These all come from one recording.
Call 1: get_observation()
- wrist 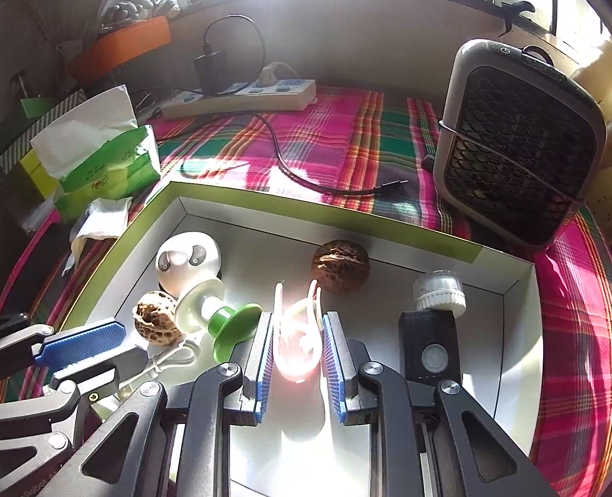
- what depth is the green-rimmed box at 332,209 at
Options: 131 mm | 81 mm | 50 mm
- 131 mm
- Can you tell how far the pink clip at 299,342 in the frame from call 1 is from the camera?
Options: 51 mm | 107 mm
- 107 mm
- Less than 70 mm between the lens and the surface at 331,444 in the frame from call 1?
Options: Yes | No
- No
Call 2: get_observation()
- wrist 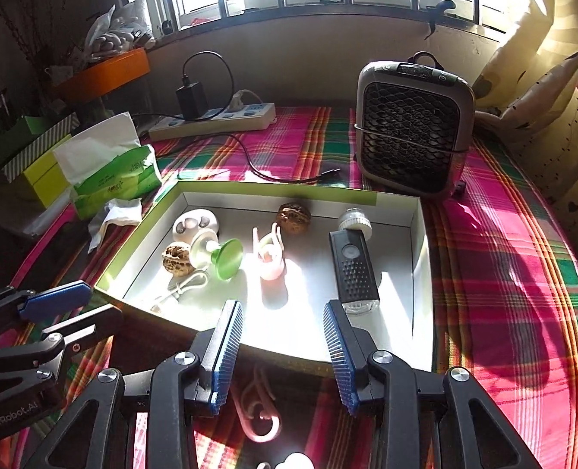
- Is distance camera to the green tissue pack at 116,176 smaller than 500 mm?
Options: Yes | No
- Yes
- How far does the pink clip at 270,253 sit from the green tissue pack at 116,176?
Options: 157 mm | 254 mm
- 254 mm
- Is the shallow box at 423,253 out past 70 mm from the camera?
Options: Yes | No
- Yes
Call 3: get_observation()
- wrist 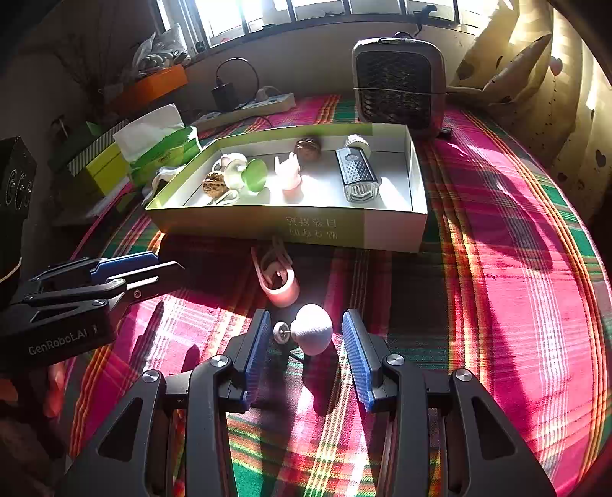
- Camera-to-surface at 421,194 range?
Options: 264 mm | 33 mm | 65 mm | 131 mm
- 131 mm
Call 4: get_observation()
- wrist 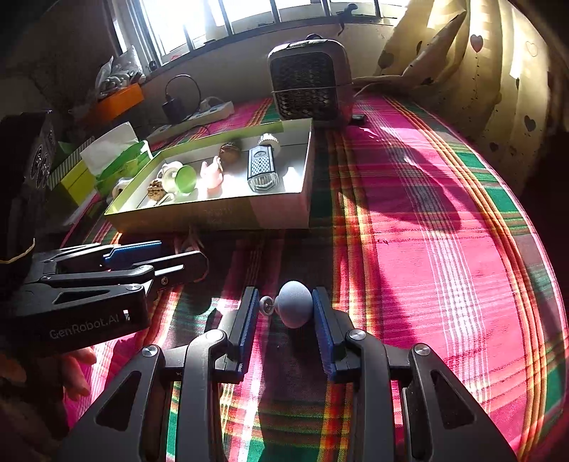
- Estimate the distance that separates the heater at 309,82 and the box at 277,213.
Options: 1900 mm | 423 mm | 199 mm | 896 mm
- 199 mm
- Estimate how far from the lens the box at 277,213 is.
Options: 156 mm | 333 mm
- 156 mm
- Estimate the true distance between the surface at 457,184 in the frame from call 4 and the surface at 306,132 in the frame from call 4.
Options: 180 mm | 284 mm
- 180 mm
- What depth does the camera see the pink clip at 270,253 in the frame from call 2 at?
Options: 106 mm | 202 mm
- 202 mm
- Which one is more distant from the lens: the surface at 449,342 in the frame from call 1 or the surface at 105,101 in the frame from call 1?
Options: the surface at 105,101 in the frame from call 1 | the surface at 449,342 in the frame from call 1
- the surface at 105,101 in the frame from call 1
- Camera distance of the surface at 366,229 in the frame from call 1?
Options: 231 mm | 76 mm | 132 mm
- 132 mm
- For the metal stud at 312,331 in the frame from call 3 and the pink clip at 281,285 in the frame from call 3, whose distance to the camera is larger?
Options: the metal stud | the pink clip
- the pink clip
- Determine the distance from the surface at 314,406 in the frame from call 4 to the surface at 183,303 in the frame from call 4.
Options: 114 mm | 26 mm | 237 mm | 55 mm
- 114 mm
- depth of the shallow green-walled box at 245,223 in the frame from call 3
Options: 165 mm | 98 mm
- 165 mm
